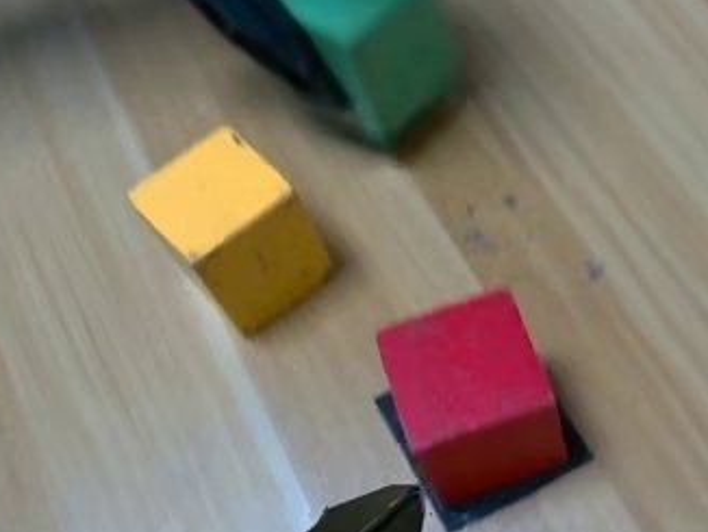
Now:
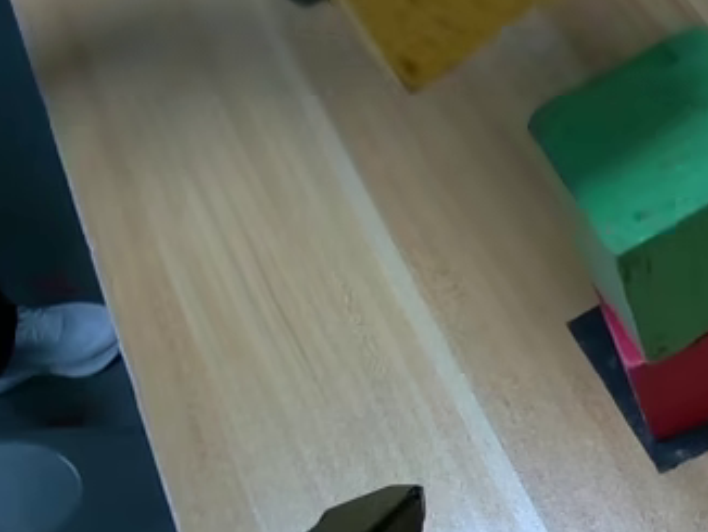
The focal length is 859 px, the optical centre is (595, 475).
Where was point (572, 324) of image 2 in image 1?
[378, 401]
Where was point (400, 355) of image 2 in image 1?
[221, 419]
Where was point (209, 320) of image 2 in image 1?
[34, 377]
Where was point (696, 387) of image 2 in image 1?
[476, 464]
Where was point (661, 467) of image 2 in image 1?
[449, 530]
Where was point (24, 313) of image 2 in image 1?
out of view
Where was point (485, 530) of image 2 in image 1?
out of view
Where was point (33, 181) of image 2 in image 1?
out of view
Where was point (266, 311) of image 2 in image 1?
[92, 372]
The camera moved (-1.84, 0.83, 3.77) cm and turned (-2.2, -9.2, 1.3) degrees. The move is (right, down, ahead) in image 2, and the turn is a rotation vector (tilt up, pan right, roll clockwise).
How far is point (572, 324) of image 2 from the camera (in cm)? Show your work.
Match in image 1: (378, 401)
Lens distortion: small
With the camera's turn undone = (378, 401) rotated by (2.2, 9.2, -1.3) degrees = (518, 373)
Parallax in x = 518 - 572 = -54 px
Pixels from centre = 518 - 595 = -77 px
Depth = (focal length · move right - pixels from centre · move ahead) / parallax = (859 · (-1.84) - (-77) · 3.77) / (-54) = (-1580.56 - (-290.29)) / (-54) = -1290.27 / (-54) = 23.9 cm
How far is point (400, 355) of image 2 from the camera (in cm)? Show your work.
Match in image 1: (221, 419)
Lens distortion: small
With the camera's turn undone = (221, 419) rotated by (2.2, 9.2, -1.3) degrees = (373, 396)
Parallax in y = 396 - 355 = 41 px
Pixels from centre = 396 - 475 = -79 px
Depth = (focal length · move down - pixels from centre · move ahead) / parallax = (859 · 0.83 - (-79) · 3.77) / 41 = (712.97 - (-297.83)) / 41 = 1010.8 / 41 = 24.7 cm
